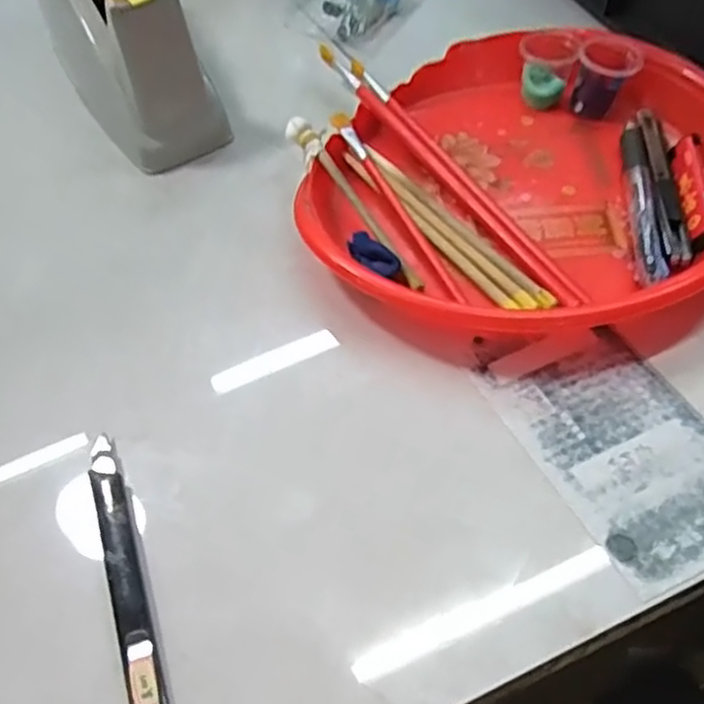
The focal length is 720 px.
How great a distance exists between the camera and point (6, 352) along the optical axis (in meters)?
0.403

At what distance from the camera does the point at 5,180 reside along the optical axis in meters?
0.511

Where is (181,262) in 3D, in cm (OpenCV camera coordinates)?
(-10.4, -5.3, 43.7)

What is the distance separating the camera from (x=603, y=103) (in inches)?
19.15

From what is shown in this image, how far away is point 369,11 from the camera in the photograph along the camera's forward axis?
0.573 m

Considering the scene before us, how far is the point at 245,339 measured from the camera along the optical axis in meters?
0.398

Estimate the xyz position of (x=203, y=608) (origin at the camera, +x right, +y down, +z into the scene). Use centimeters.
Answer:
(-6.4, 11.1, 29.7)

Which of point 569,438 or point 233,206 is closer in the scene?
point 569,438

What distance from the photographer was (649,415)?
34.9cm

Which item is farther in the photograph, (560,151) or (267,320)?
(560,151)

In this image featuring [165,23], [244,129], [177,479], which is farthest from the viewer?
[244,129]

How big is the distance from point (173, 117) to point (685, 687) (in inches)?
19.06

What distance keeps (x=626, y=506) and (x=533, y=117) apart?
0.276 m

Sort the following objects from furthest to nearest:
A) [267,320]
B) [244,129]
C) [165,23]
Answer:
[244,129] > [165,23] > [267,320]

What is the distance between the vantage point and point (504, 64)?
50.4cm

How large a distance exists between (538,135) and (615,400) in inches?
7.88

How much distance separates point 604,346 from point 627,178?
0.119 metres

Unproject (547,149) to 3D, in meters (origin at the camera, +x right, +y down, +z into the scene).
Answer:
(0.119, -0.122, 0.470)

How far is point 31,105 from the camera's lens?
1.876ft

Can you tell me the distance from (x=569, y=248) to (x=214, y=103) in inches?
9.79

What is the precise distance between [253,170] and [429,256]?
152mm

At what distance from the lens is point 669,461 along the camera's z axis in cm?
33.3

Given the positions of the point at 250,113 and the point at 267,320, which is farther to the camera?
the point at 250,113
